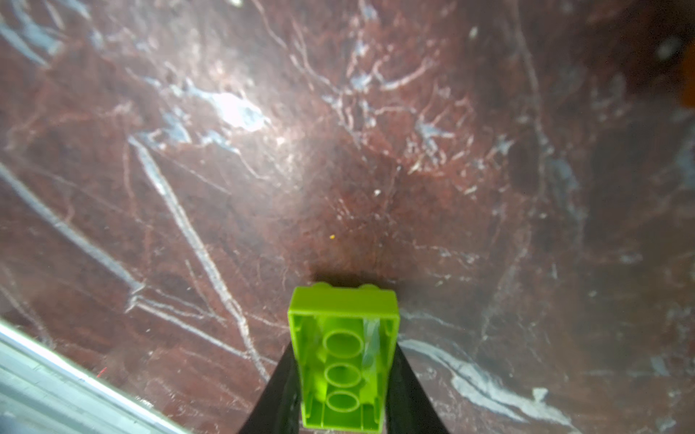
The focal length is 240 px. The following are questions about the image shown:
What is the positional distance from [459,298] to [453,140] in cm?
5.1

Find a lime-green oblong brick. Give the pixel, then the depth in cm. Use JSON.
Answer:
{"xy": [343, 327], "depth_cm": 7.4}

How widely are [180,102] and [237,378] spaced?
119 mm

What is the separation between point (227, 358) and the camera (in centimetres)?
11.4

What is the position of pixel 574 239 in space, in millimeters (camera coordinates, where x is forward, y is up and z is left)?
(68, -7, -65)

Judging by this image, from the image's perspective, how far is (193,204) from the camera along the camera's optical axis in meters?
0.08

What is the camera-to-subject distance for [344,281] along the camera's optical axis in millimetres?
84

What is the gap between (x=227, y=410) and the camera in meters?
0.14

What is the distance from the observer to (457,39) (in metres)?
0.05

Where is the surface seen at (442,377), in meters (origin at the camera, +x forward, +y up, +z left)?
(0.104, -0.065, -0.043)

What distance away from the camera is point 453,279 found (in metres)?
0.08

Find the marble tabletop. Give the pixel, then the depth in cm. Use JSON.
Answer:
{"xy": [338, 168], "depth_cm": 6.6}

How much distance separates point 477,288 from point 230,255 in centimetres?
8.3

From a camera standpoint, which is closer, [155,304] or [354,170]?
[354,170]

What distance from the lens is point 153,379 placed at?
13.1 cm

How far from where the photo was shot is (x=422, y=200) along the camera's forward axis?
67 mm

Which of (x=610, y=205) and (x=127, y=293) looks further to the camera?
(x=127, y=293)

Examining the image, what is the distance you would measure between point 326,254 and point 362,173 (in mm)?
29

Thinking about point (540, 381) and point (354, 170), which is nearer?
point (354, 170)
